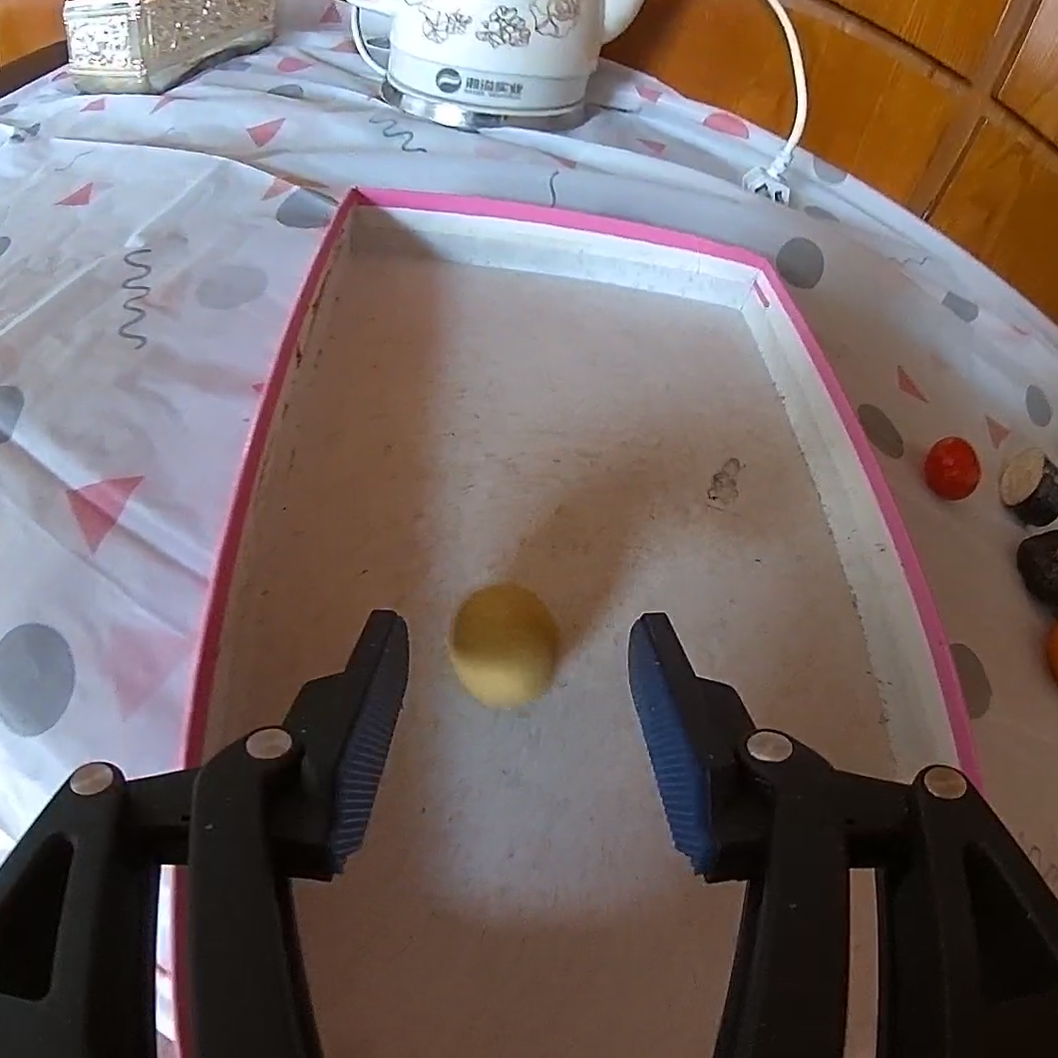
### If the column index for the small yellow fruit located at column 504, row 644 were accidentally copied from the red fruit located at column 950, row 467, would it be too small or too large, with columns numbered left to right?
too large

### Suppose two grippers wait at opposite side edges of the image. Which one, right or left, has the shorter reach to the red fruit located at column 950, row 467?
right

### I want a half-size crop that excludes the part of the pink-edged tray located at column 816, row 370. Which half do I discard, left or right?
right

